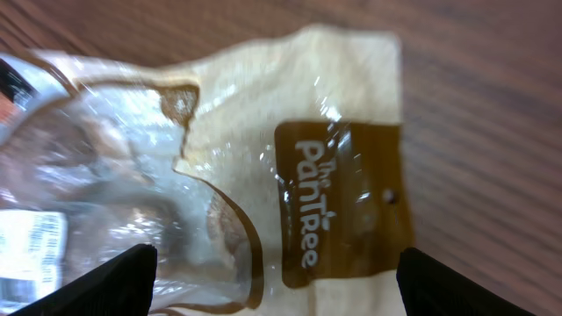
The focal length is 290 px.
Give me the depth of the bag @ [263, 167].
A. 13.2 centimetres B. 7.0 centimetres
Answer:
A
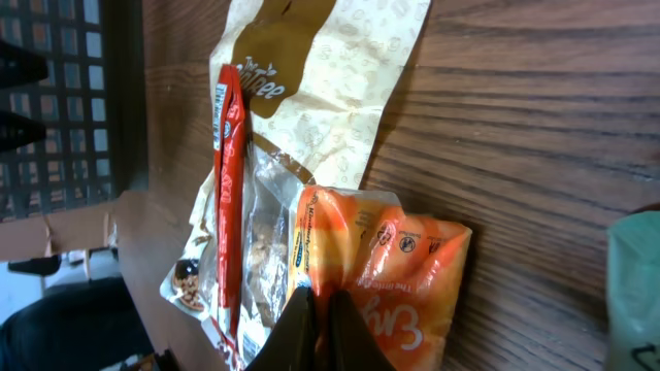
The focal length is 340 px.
Give me the depth of point [235, 78].
A. 9.6 centimetres B. 6.0 centimetres C. 15.4 centimetres
Answer:
C
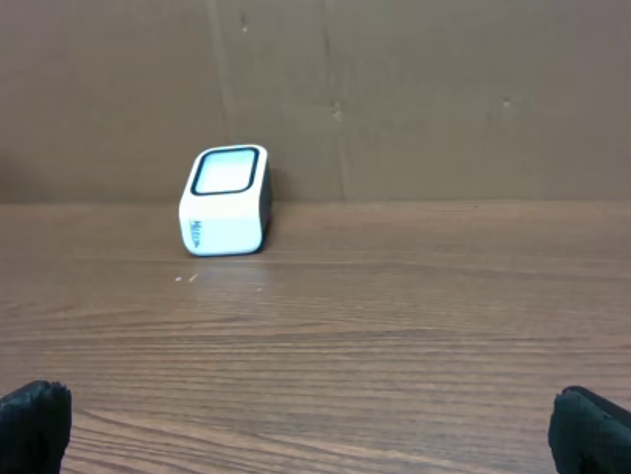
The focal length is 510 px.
Give me the depth of point [61, 83].
A. 253.4 centimetres B. 481.9 centimetres C. 70.1 centimetres D. 133.3 centimetres
Answer:
C
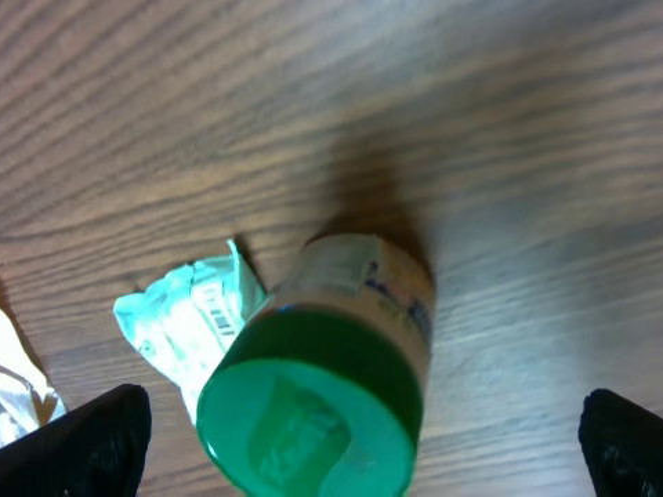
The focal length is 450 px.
Give me the depth of point [343, 401].
A. 11.7 centimetres B. 54.4 centimetres C. 117.4 centimetres D. 25.2 centimetres
Answer:
A
